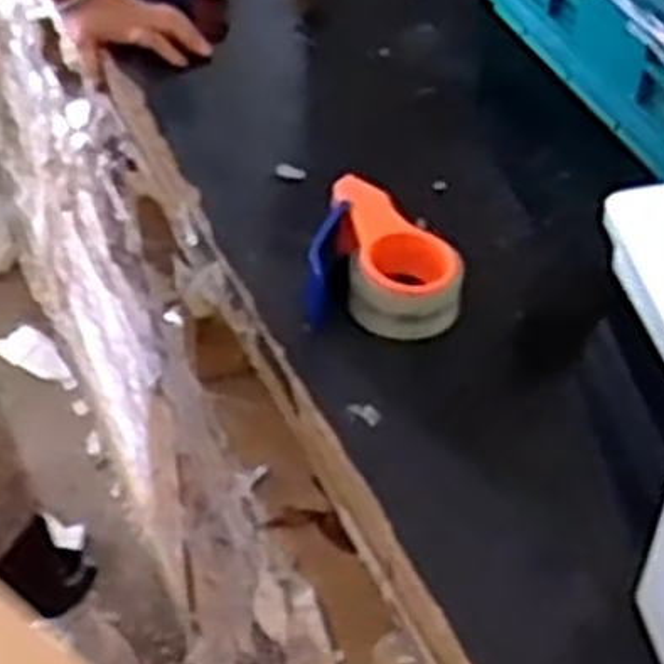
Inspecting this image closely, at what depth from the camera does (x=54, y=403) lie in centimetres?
207.5

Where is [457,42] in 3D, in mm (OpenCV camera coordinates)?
(150, -341, 1505)

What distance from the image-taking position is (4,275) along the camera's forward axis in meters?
2.278

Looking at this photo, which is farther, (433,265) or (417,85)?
(417,85)

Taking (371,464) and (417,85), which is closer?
(371,464)

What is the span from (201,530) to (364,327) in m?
0.378

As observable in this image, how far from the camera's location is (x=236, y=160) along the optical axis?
1246 millimetres

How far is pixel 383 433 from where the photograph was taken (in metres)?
0.970

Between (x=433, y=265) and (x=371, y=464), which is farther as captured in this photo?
(x=433, y=265)

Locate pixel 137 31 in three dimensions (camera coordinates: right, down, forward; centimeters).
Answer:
(-20.5, -31.8, 137.7)

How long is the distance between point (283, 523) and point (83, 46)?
0.619 meters

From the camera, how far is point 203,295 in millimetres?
1152

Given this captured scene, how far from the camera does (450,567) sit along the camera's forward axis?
2.816ft

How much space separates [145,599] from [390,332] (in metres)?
0.913

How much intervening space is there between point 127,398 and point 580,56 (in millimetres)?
718

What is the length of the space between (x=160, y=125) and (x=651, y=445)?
60.3 centimetres

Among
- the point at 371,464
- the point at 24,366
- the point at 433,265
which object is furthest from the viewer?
the point at 24,366

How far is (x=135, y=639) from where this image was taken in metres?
1.755

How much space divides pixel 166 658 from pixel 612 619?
3.351ft

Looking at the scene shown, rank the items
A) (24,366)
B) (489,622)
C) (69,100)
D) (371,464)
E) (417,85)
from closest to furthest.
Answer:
(489,622) < (371,464) < (417,85) < (69,100) < (24,366)

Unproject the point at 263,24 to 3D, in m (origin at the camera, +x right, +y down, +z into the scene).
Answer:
(-0.108, -0.494, 2.077)

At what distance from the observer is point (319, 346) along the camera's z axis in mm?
1013

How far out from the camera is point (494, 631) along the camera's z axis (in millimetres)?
826
